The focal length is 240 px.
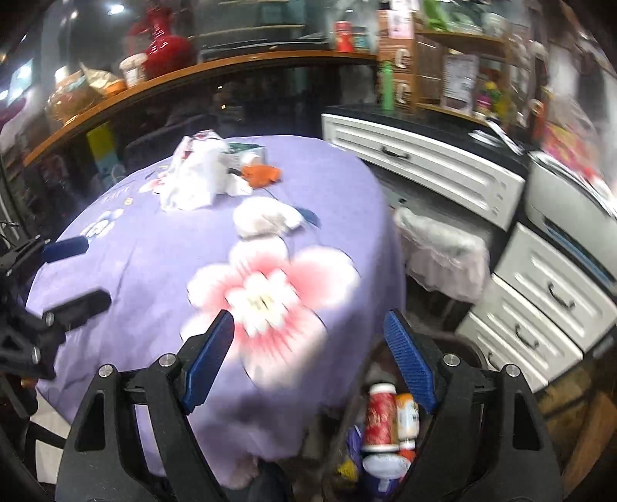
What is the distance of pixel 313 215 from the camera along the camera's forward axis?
0.29m

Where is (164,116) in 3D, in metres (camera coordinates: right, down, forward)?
(-1.134, -1.040, 1.393)

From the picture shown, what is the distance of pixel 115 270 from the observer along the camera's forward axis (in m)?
0.24

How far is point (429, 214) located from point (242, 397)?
2.502ft

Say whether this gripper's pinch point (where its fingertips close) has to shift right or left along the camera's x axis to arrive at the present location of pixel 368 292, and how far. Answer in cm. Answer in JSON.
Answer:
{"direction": "right", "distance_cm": 5.3}

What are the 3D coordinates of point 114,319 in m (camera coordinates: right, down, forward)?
(-0.209, 0.075, 0.183)

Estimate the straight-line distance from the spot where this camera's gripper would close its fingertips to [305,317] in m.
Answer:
0.06

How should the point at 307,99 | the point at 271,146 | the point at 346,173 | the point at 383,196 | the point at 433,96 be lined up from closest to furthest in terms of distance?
the point at 383,196, the point at 346,173, the point at 271,146, the point at 433,96, the point at 307,99

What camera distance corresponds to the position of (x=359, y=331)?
0.21m

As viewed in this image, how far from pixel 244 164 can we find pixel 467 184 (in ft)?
1.76

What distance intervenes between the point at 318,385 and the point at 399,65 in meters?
1.06

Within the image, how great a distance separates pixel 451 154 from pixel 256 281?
1.896ft

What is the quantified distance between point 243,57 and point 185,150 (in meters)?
0.58

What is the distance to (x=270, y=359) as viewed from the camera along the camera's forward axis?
0.16 m

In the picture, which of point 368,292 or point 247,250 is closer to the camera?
point 368,292

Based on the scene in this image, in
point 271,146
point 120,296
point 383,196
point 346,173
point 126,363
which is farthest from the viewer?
point 271,146

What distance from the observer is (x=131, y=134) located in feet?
3.82

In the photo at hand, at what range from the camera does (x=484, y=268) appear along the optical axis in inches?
20.75

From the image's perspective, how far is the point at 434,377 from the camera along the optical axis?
0.207 feet

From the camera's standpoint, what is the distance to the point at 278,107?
150.2 centimetres

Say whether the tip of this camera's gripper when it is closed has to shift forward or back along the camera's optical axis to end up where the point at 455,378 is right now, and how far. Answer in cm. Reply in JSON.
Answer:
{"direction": "back", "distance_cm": 7.0}

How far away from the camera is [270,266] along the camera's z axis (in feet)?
0.75

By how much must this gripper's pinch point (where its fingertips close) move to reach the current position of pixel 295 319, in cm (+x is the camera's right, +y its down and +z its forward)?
(-1.2, 1.9, 5.3)

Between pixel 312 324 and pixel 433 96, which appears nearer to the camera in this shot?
pixel 312 324

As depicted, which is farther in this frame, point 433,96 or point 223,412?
point 433,96

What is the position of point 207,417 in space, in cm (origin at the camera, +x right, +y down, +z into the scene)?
(-7.1, 11.7, 12.3)

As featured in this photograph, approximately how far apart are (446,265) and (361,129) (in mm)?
533
